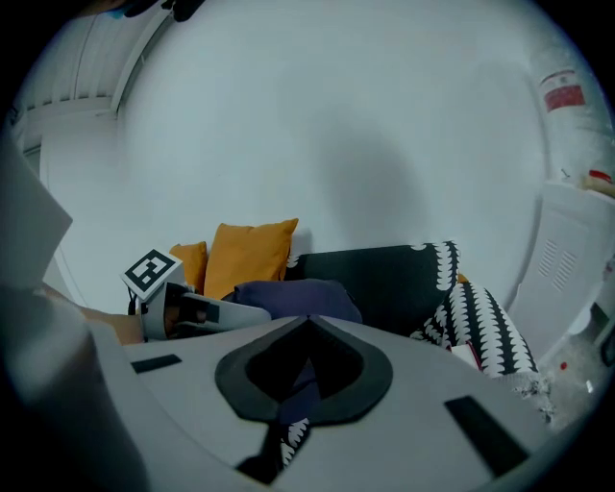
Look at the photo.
Please report the distance between the lens and the spot at 224,147.
Answer: ~447 millimetres
Quick check: how far is the spot at 362,126 from the spot at 379,175?
Answer: ~142 millimetres
Identify whichever of the spot at 220,325 and the spot at 362,126 lies farther from the camera.
Answer: the spot at 362,126
At what distance from the camera does the spot at 400,286 appear?
Answer: ~370 millimetres
The spot at 241,289 is how far from the camera?
Answer: ~194 millimetres
Depth of the spot at 192,277 from the viewer?
Answer: ~576 millimetres
From this vantage point, how far off is the spot at 379,175?
Answer: ~354 millimetres
How far are the spot at 224,147 and the spot at 192,277 from each other?
Answer: ~590 millimetres
